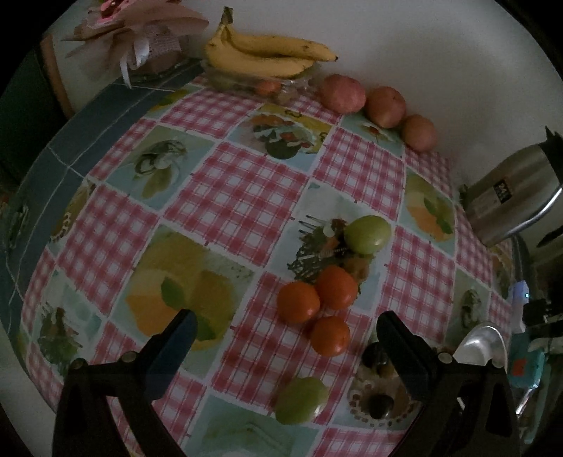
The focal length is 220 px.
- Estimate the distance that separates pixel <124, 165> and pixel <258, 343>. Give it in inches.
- 10.8 inches
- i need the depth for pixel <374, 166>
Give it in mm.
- 272 millimeters
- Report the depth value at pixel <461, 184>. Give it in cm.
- 32.3 centimeters
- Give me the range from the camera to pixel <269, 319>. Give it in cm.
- 18.9 centimeters
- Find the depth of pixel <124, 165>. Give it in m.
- 0.214 meters
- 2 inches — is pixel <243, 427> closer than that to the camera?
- No
